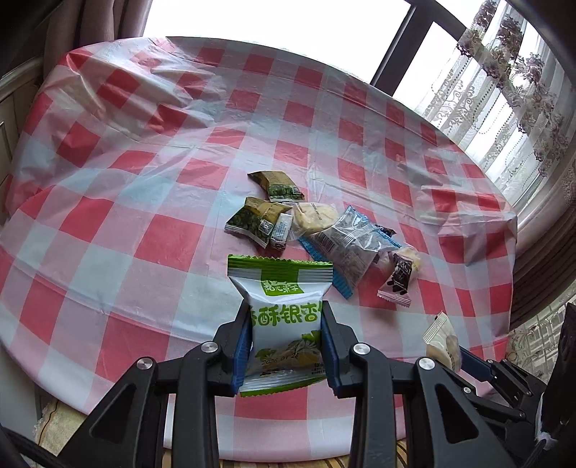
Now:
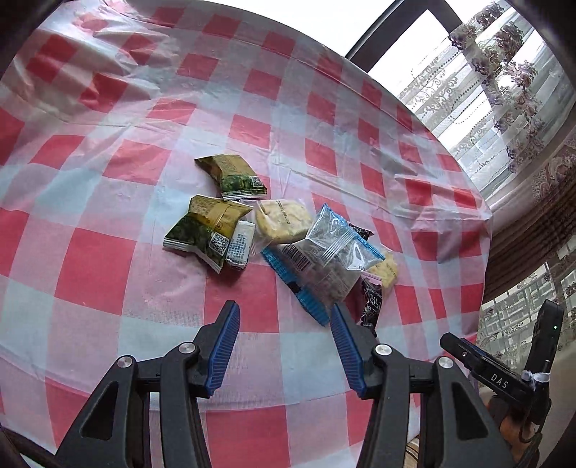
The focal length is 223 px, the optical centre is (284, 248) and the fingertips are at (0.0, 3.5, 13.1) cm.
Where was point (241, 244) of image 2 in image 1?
[282, 229]
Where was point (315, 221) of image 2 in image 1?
[341, 216]
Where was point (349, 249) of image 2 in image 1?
[367, 236]
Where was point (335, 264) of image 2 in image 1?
[354, 246]
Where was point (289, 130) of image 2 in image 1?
[324, 152]
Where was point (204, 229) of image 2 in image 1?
[255, 217]
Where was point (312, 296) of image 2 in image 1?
[337, 274]
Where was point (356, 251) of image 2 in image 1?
[374, 238]
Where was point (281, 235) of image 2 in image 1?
[314, 227]
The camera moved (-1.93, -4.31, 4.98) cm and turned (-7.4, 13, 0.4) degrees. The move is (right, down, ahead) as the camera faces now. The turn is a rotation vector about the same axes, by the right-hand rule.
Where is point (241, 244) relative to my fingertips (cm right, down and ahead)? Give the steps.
In image 1: (282, 229)
Lens distortion: small
With the camera's turn undone = (282, 229) rotated by (7.4, -13, -0.4) degrees = (230, 199)
Parallax in y = 199 - 244 = -45 px
Pixels from centre = 199 - 248 = -49 px
Depth = (focal length × move down - pixels from centre × move ahead) / parallax = (223 × (-4.31) - (-49) × 4.98) / (-45) = (-961.13 - (-244.02)) / (-45) = -717.11 / (-45) = 15.9 cm
Right of the camera = (x - centre x) × depth / focal length = (241 - 284) × 15.9 / 223 = -3.1 cm
Down from the camera = (y - centre y) × depth / focal length = (244 - 248) × 15.9 / 223 = -0.3 cm
Offset = (right, down, depth) - fingertips = (-3.1, -0.3, 15.9) - (0.0, 3.5, 13.1) = (-3.1, -3.8, 2.8) cm
Would closing now pinch that exact spot? no
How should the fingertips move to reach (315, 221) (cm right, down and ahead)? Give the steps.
In image 1: (341, 216)
Lens distortion: small
With the camera's turn undone = (341, 216) rotated by (7.4, -13, -0.4) degrees = (290, 187)
Parallax in y = 187 - 221 = -34 px
Pixels from centre = 187 - 248 = -61 px
Depth = (focal length × move down - pixels from centre × move ahead) / parallax = (223 × (-4.31) - (-61) × 4.98) / (-34) = (-961.13 - (-303.78)) / (-34) = -657.35 / (-34) = 19.3 cm
Right of the camera = (x - centre x) × depth / focal length = (315 - 284) × 19.3 / 223 = 2.7 cm
Down from the camera = (y - centre y) × depth / focal length = (221 - 248) × 19.3 / 223 = -2.3 cm
Offset = (right, down, depth) - fingertips = (2.7, -2.3, 19.3) - (0.0, 3.5, 13.1) = (2.7, -5.8, 6.2) cm
Would closing now pinch that exact spot? no
